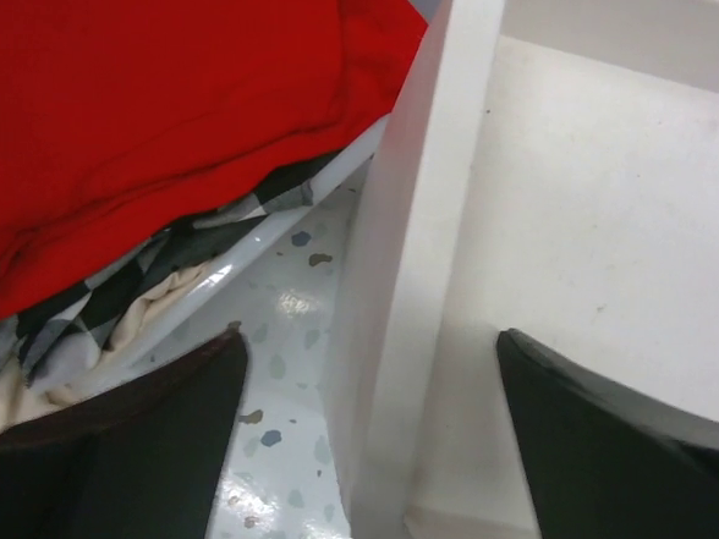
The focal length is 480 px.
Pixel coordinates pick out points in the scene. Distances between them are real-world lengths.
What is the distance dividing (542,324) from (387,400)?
0.058m

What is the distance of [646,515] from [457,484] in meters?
0.083

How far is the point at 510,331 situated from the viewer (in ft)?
0.465

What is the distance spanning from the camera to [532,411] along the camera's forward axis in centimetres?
11.9

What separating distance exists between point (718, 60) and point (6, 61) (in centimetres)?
32.0

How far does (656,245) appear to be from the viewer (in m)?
0.161

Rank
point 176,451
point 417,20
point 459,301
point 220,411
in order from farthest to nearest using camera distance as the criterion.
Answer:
1. point 417,20
2. point 459,301
3. point 220,411
4. point 176,451

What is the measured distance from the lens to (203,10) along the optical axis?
292 millimetres

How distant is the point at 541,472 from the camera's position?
4.40 inches

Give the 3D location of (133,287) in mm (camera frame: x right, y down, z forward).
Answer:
(-122, 10, 262)

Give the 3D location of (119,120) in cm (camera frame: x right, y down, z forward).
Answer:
(-12.9, -8.0, 26.1)

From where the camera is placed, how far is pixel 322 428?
1.234ft

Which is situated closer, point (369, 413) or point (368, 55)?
point (369, 413)

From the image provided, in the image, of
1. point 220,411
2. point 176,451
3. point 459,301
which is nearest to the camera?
point 176,451

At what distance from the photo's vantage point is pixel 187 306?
0.281m

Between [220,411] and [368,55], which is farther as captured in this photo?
[368,55]

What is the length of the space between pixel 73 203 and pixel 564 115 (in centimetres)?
22.9

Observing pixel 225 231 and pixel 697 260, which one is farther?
pixel 225 231

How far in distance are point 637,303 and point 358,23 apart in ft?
0.780

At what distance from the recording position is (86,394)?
255 mm

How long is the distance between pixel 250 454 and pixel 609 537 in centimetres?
32.9

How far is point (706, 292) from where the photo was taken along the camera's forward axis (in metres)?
0.162

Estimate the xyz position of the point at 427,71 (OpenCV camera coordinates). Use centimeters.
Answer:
(2.2, -6.3, 15.2)
